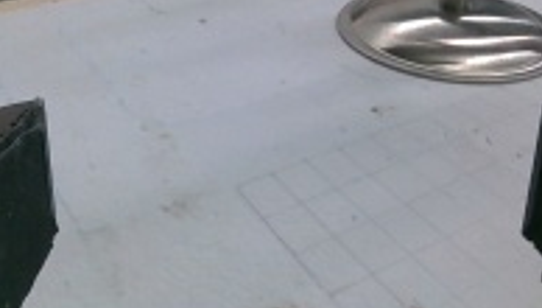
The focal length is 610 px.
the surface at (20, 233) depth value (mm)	86
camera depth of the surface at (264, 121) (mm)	324
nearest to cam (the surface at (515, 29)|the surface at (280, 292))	surface at (280, 292)
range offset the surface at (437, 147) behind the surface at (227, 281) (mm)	74
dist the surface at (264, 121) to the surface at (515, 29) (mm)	196
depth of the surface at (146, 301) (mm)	225
